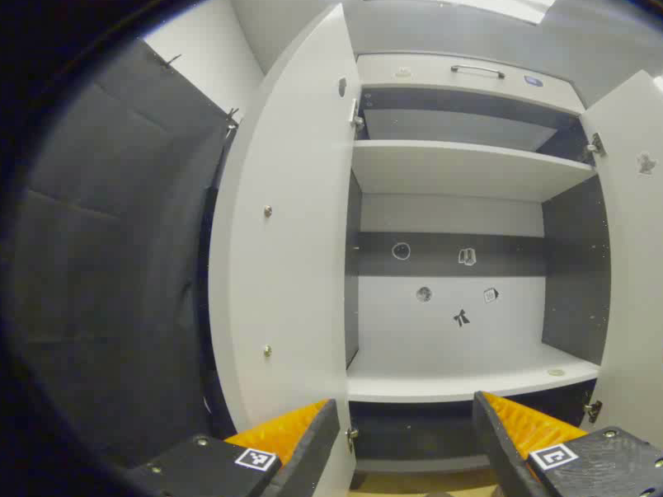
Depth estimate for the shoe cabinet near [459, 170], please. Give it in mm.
Somewhere near 457 mm.
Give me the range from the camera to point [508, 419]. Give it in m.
About 0.08 m.
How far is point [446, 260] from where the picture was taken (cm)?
Around 57 cm.
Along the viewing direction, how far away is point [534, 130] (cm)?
That's 45 cm.
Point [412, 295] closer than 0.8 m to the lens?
yes
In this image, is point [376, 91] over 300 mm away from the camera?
yes
